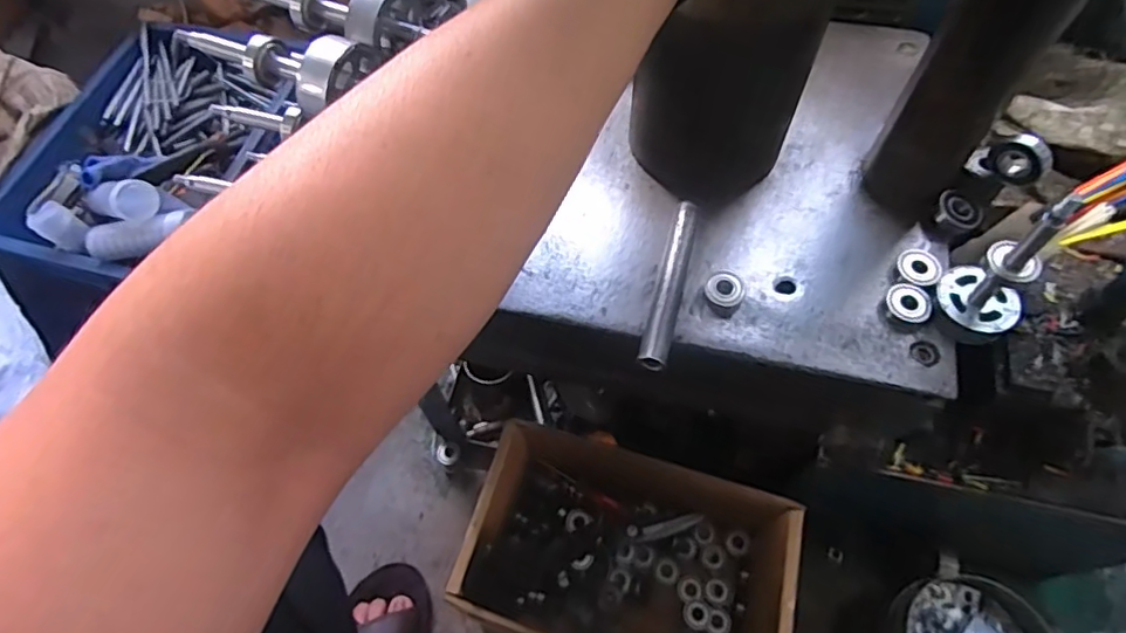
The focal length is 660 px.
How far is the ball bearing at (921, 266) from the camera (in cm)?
49.3
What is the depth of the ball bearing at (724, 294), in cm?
49.6
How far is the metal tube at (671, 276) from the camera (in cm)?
49.6
